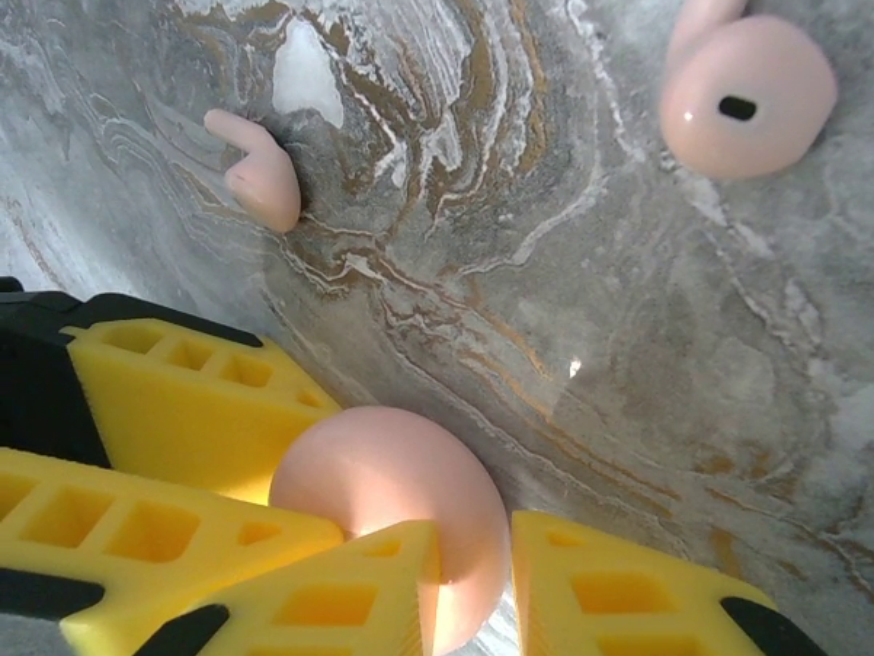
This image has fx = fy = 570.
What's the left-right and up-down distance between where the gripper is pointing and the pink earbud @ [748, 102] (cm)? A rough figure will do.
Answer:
right: 3; up: 7
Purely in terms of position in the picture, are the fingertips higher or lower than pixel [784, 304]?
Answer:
lower
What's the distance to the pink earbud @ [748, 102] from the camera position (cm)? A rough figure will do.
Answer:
5
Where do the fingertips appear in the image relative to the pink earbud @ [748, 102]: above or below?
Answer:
below
